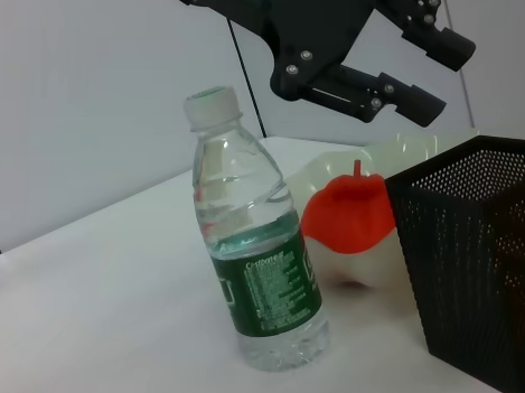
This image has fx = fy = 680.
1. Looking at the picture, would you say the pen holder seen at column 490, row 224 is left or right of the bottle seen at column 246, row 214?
right
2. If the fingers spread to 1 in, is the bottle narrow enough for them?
no
